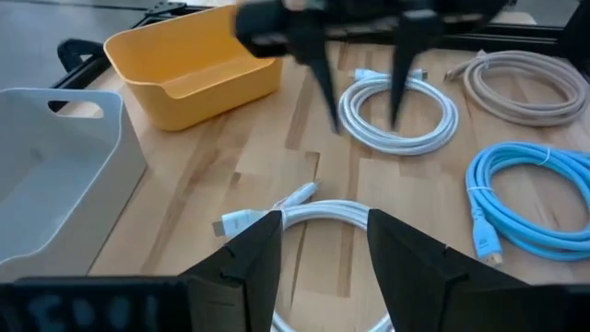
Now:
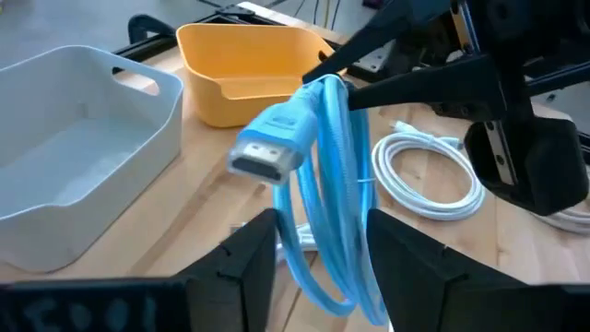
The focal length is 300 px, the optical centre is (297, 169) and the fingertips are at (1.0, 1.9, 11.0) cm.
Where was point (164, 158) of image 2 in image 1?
[130, 176]
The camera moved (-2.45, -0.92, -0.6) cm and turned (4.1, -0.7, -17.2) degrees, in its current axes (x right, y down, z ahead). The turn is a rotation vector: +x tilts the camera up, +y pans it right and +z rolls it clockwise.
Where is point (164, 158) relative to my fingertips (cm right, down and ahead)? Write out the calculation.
Match in image 1: (130, 176)
Lens distortion: small
With the camera's turn undone = (130, 176) rotated by (-4.1, 0.7, 17.2) degrees = (137, 148)
Shift in x = 137 - 164 = -27 px
Pixels from centre = 137 - 297 = -160 px
Depth = (focal length * move right - pixels from centre * move ahead) / shift = (300 * (-2.45) - (-160) * (-0.6)) / (-27) = (-735 - 96) / (-27) = -831 / (-27) = 30.8 cm
Right of the camera = (x - centre x) * depth / focal length = (164 - 297) * 30.8 / 300 = -13.7 cm
Down from the camera = (y - centre y) * depth / focal length = (158 - 169) * 30.8 / 300 = -1.1 cm
From the fingertips = (right, down, depth) - fingertips = (-13.7, -1.1, 30.8) - (1.0, 1.9, 11.0) = (-14.7, -3.0, 19.8) cm
Would the fingertips close on that exact spot? no
